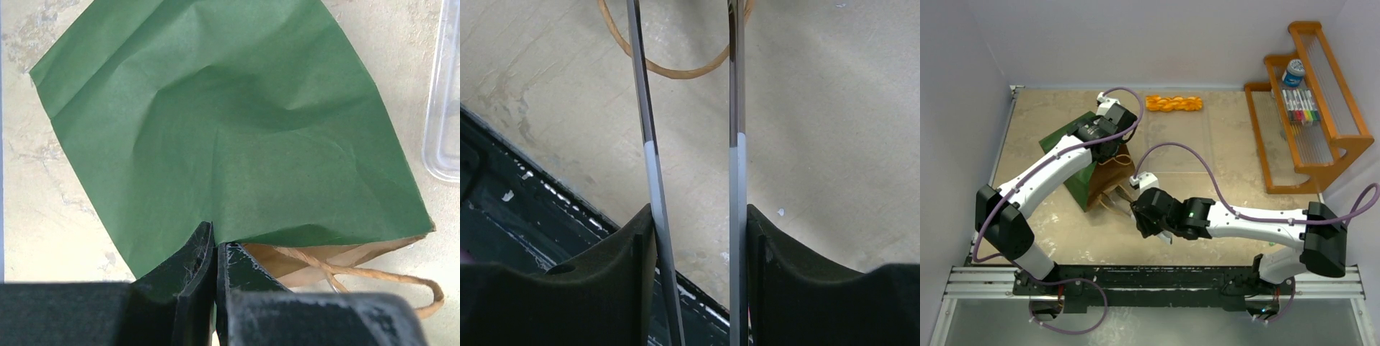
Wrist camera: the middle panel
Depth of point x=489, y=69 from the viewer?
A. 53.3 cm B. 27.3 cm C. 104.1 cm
B. 27.3 cm
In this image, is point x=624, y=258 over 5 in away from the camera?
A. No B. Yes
A. No
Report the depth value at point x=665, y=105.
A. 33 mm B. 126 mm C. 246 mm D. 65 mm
C. 246 mm
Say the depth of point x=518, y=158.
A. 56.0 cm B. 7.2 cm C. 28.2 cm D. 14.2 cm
C. 28.2 cm
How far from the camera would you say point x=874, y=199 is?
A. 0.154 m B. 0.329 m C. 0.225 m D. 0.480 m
C. 0.225 m
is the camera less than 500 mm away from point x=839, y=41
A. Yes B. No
A. Yes
